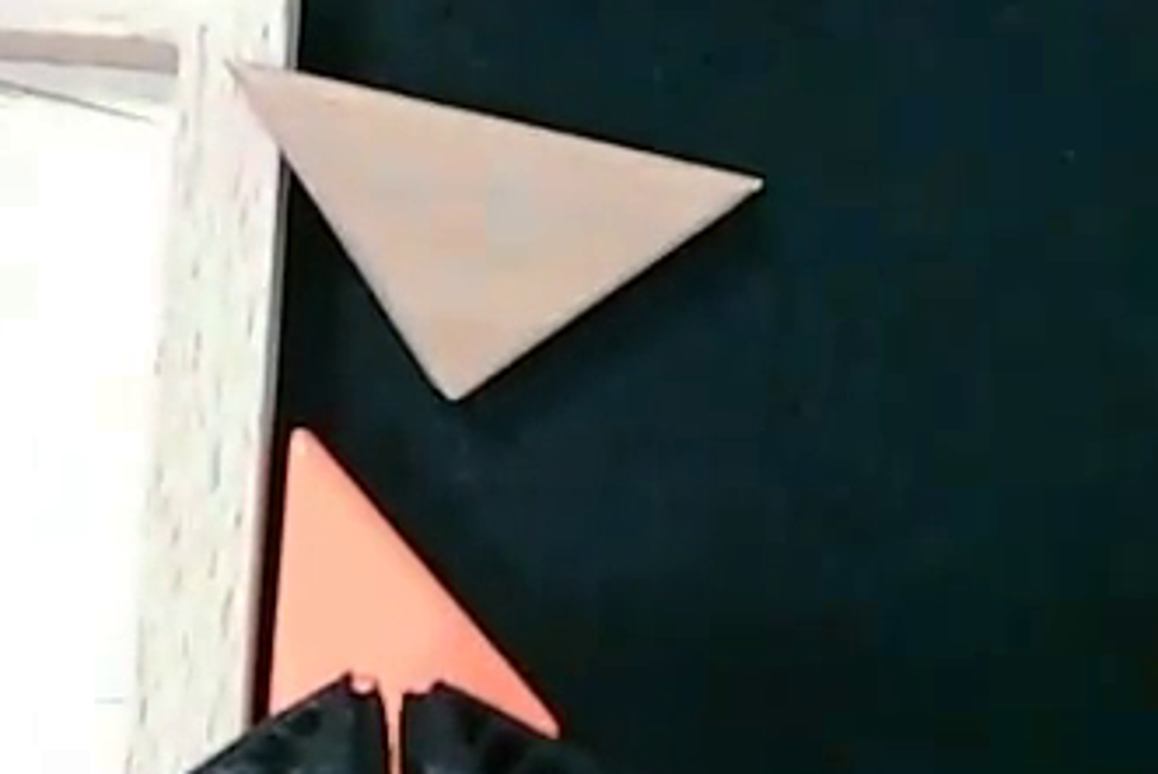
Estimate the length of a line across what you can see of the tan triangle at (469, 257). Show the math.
True span ≈ 2.6 cm
Edge pixels: (439, 388), (501, 119)
Span in pixels = sqrt((501 - 439)^2 + (388 - 119)^2) = 276 px
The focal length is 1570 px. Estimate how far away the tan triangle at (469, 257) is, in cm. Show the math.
Depth = focal length * true span / span in pixels = 1570 * 2.6 / 276 = 14.8 cm
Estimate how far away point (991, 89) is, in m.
0.15
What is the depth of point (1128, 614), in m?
0.15
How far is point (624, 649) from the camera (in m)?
0.15
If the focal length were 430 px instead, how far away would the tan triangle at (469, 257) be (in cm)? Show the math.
Depth = focal length * true span / span in pixels = 430 * 2.6 / 276 = 4.1 cm
